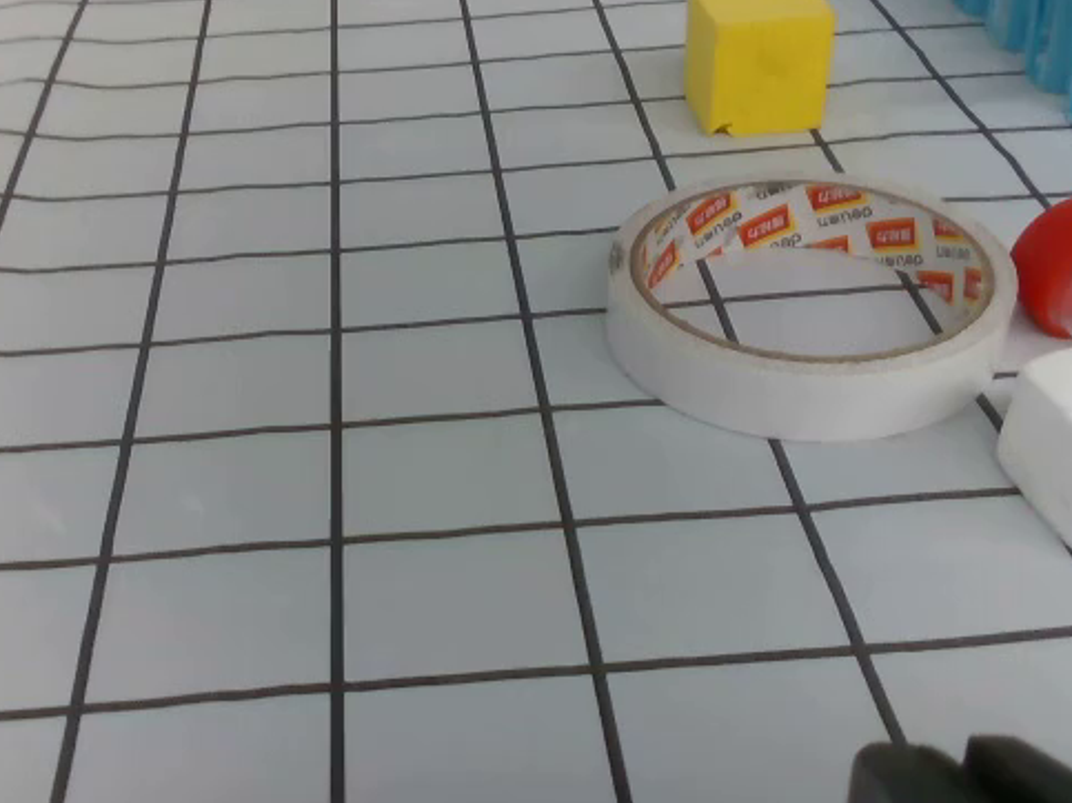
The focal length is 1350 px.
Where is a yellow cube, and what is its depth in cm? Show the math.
Location: (757, 29)
Edges: (686, 55), (828, 55)
Size in pixels = 828 - 686 = 142 px
Actual size ≈ 4.5 cm
Depth = focal length · actual size / size in pixels = 1350 · 4.5 / 142 = 42.8 cm
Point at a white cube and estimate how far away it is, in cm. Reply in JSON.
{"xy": [1068, 449], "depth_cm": 26.7}
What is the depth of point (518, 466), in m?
0.306
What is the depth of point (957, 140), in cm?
41.6
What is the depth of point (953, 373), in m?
0.301
